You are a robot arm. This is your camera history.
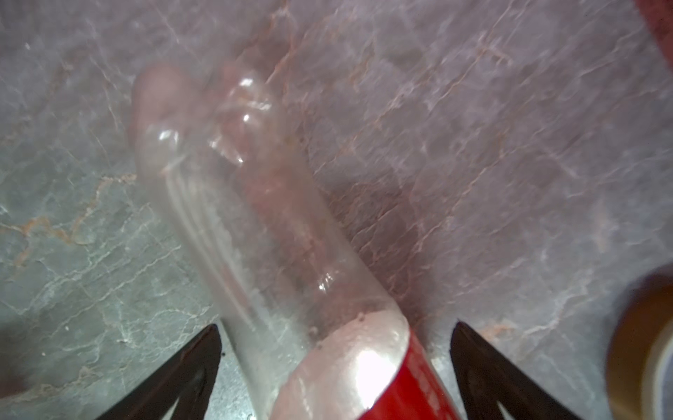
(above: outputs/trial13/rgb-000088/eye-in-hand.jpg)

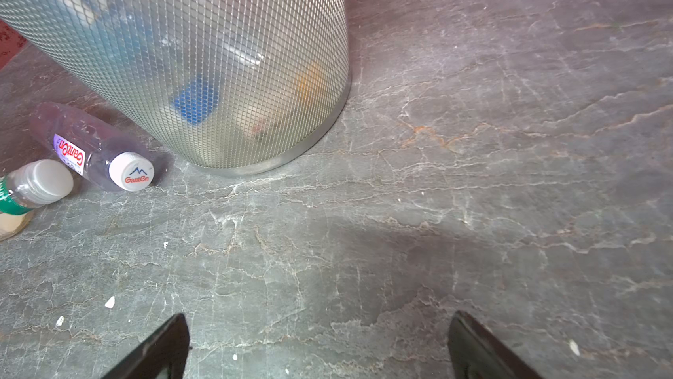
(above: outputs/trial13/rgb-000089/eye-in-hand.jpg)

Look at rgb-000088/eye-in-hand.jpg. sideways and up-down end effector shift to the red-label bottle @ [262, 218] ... left: 0.036 meters, up: 0.024 meters
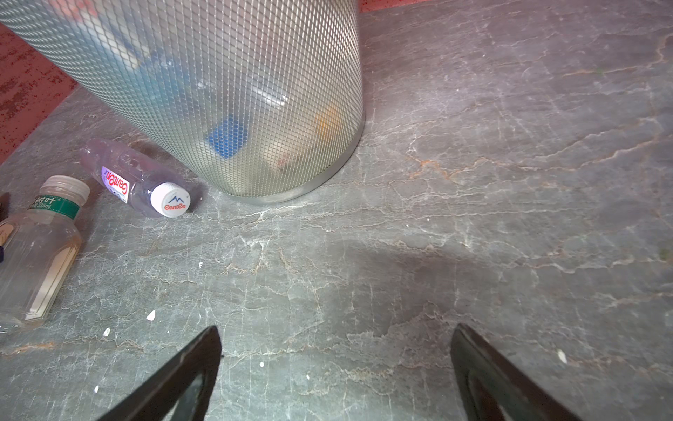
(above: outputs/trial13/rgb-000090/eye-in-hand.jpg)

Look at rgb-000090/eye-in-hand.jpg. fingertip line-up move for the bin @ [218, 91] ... left: 0.069 meters, up: 0.080 meters
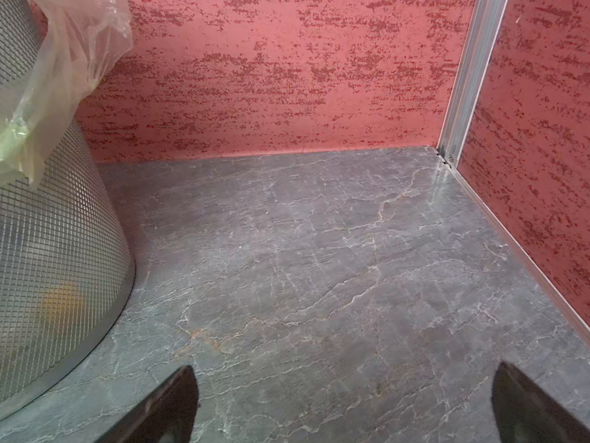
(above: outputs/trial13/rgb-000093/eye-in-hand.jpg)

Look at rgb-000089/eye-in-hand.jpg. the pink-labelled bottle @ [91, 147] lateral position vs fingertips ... left: 0.204 meters
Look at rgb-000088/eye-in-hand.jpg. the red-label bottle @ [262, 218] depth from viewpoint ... 0.126 meters
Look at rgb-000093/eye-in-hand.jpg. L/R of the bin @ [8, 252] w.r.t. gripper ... left
